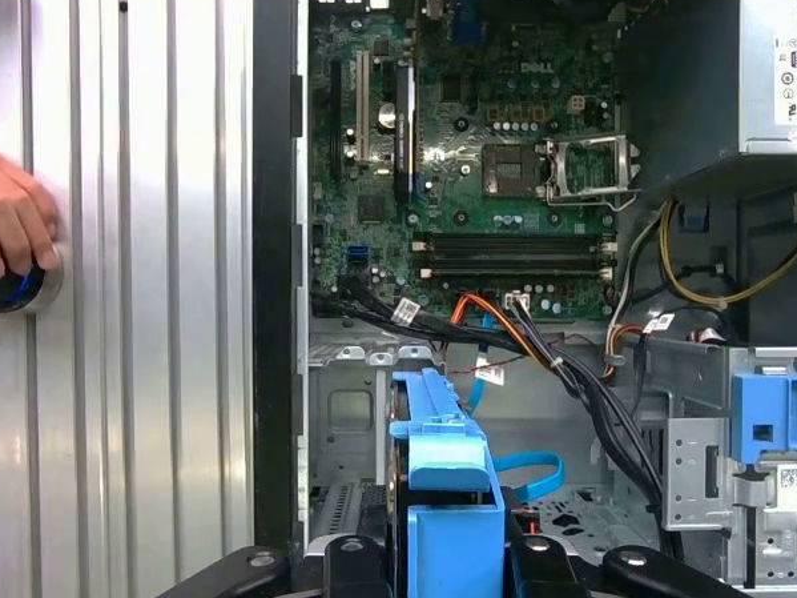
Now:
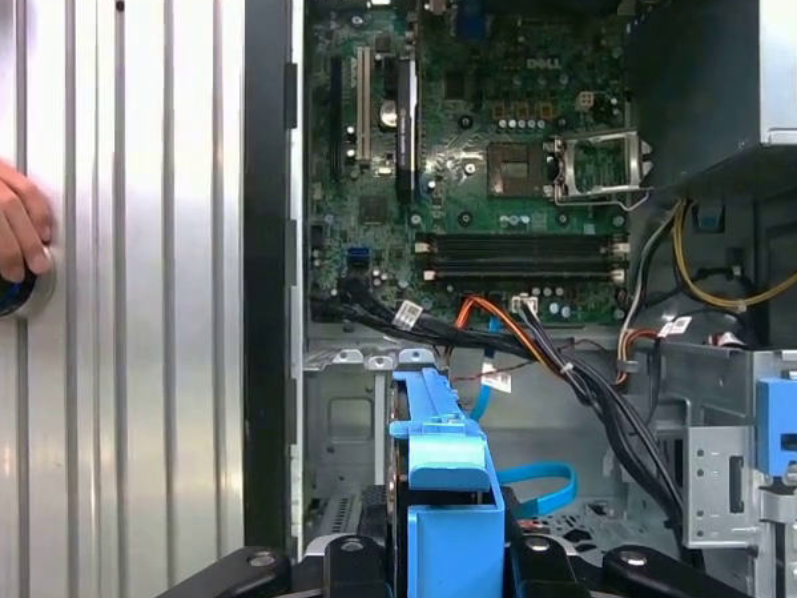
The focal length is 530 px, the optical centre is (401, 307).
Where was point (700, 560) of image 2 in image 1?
[678, 541]
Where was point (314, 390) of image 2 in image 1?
[316, 383]
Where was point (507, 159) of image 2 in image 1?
[501, 160]
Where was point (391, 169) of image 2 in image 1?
[389, 170]
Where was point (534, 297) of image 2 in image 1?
[526, 294]
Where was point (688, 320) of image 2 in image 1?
[671, 317]
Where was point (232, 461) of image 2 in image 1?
[235, 450]
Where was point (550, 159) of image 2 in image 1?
[542, 160]
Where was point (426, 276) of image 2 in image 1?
[423, 273]
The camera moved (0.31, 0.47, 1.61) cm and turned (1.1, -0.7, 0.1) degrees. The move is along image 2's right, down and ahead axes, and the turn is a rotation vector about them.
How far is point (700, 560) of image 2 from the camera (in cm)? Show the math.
Match in image 1: (678, 541)
Lens distortion: small
Without the rotation = (678, 541) rotated by (-1.1, 0.7, -0.1) degrees = (689, 554)
Disparity in x = 689 - 700 = -11 px
Pixels from centre = 689 - 401 = 288 px
Depth = (focal length × move right - pixels from centre × move ahead) / disparity = (530 × 0.31 - 288 × 1.61) / (-11) = (164.3 - 463.68) / (-11) = -299.38 / (-11) = 27.2 cm
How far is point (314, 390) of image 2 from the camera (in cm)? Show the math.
Match in image 1: (316, 383)
Lens distortion: small
Without the rotation = (316, 383) rotated by (-1.1, 0.7, -0.1) degrees = (323, 393)
Disparity in x = 323 - 314 = 9 px, too small to triangulate
Estimated depth ≈ 41.7 cm
